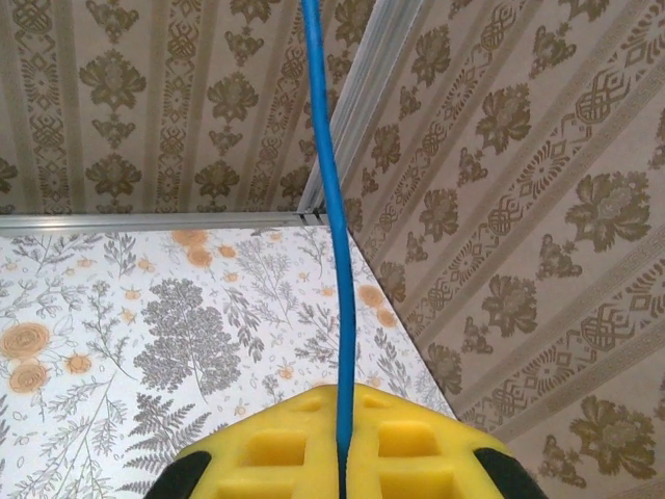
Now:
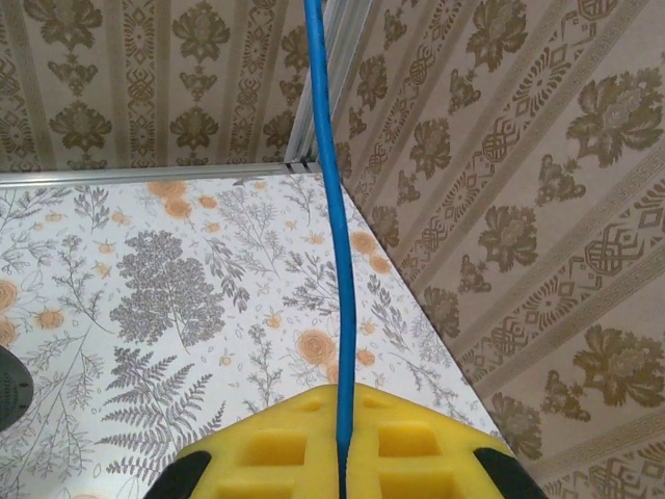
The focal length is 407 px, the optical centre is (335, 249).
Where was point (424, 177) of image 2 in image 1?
[432, 240]
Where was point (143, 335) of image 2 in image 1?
[164, 382]
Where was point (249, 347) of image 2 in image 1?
[263, 398]
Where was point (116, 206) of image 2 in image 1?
[143, 253]
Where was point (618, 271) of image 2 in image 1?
[612, 348]
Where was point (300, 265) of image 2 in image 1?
[312, 317]
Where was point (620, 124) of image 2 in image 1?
[613, 216]
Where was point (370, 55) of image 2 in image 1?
[385, 123]
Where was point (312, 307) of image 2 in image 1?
[322, 359]
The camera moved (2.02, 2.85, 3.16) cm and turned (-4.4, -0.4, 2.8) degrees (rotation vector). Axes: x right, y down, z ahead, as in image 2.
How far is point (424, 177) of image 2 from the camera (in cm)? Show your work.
Match in image 1: (432, 240)
Lens distortion: small
With the camera's turn undone = (432, 240) rotated by (4.4, 0.4, -2.8) degrees = (434, 204)
Parallax in y = 204 - 177 = 27 px
Pixels from centre = 204 - 249 = -45 px
Depth = (focal length * move down - pixels from centre * move ahead) / parallax = (407 * 2.85 - (-45) * 3.16) / 27 = (1159.95 - (-142.2)) / 27 = 1302.15 / 27 = 48.2 cm
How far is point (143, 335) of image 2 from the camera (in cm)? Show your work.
Match in image 1: (164, 382)
Lens distortion: small
With the camera's turn undone = (164, 382) rotated by (4.4, 0.4, -2.8) degrees = (177, 356)
Parallax in x = 177 - 143 = 34 px
Pixels from centre = 177 - 335 = -158 px
Depth = (focal length * move right - pixels from centre * move ahead) / parallax = (407 * 2.02 - (-158) * 3.16) / 34 = (822.14 - (-499.28)) / 34 = 1321.42 / 34 = 38.9 cm
